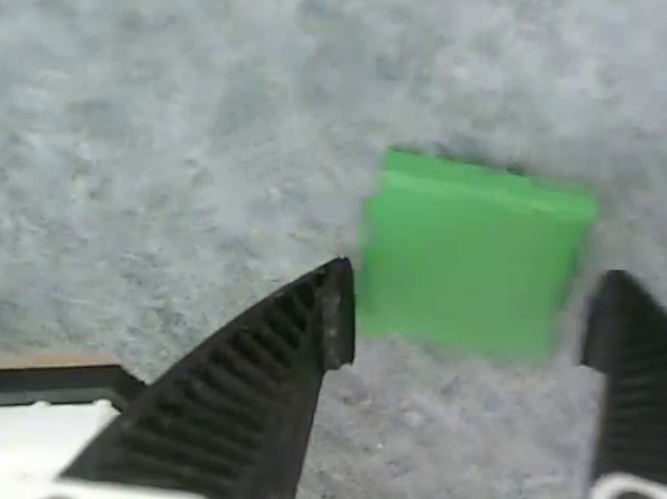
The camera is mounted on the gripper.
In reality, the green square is 4 cm wide.
